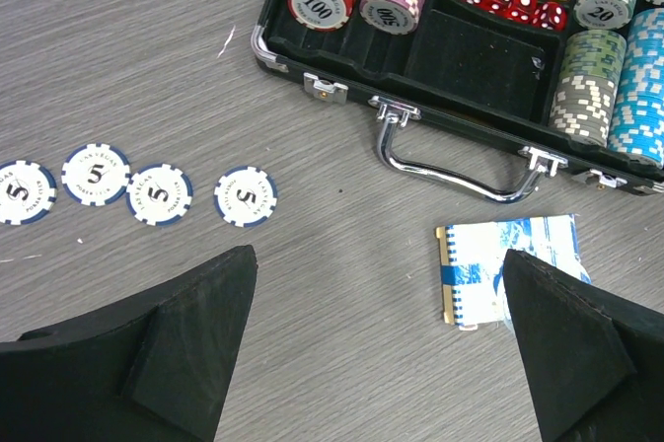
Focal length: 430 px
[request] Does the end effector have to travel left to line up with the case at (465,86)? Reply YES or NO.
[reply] NO
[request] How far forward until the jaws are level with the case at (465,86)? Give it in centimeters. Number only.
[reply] 18.0
